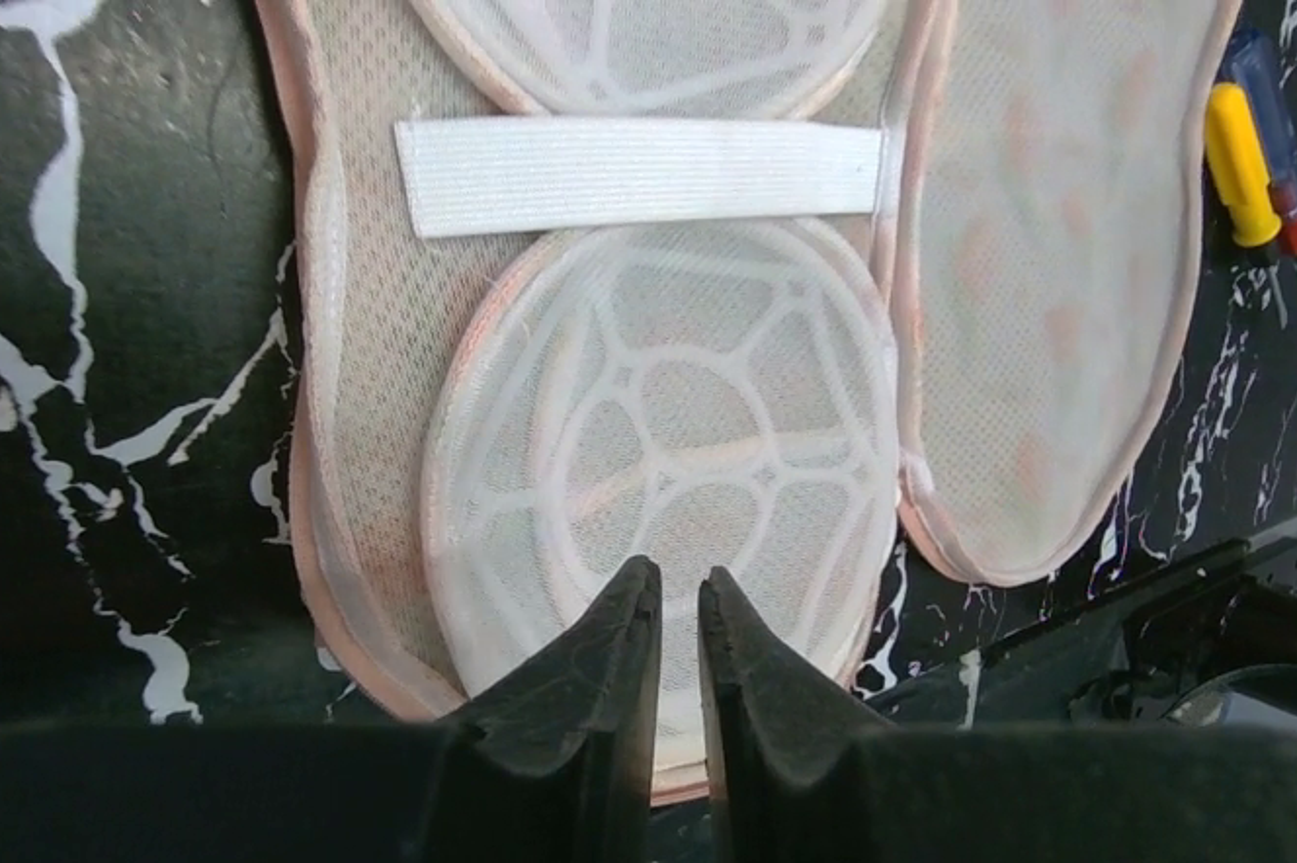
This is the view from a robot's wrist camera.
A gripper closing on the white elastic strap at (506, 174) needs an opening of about 0.02 m.
